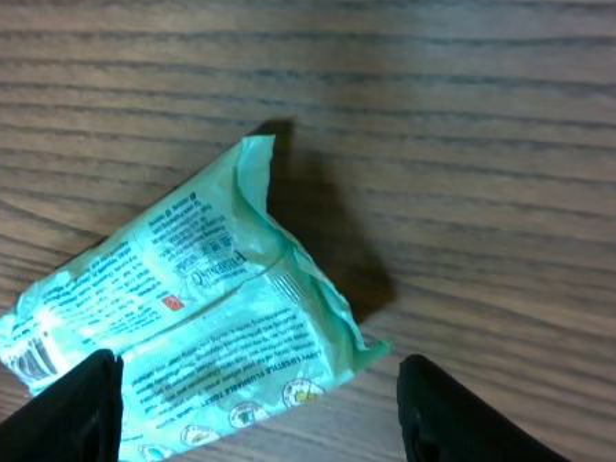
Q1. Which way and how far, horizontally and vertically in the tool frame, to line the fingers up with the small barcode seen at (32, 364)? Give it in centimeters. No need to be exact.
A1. 8 cm to the left / 3 cm down

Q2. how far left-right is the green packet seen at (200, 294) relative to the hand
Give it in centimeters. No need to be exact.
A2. 2 cm to the left

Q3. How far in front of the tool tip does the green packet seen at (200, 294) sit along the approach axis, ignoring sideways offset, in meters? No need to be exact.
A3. approximately 0.03 m

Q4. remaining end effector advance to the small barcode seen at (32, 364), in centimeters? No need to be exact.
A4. approximately 4 cm

